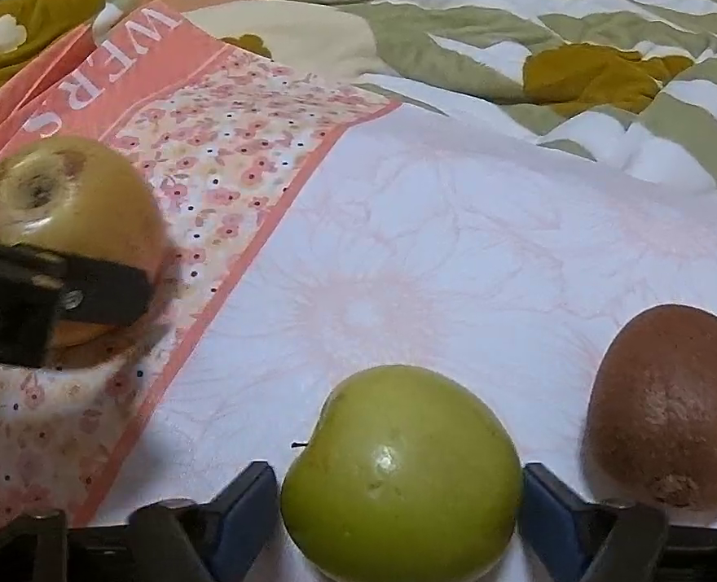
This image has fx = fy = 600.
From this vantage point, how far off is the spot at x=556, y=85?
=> The spot at x=556, y=85 sits about 57.5 centimeters away.
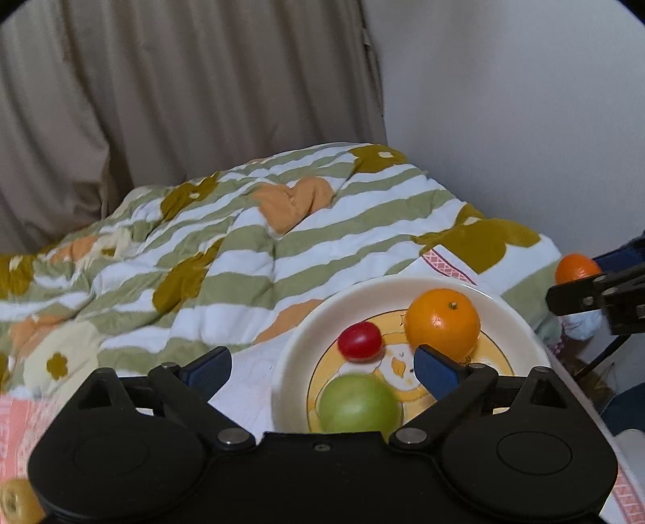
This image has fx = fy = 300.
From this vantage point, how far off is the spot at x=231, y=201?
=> The spot at x=231, y=201 sits about 82.7 centimeters away.
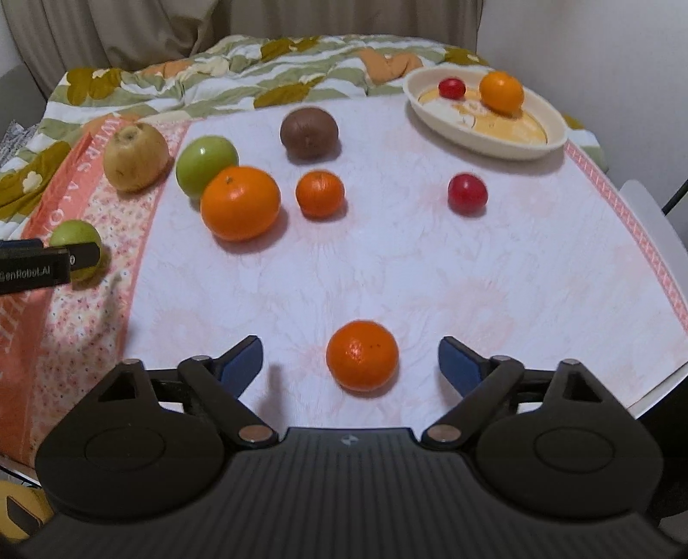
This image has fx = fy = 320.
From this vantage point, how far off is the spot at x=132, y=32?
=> The spot at x=132, y=32 sits about 82.6 centimeters away.
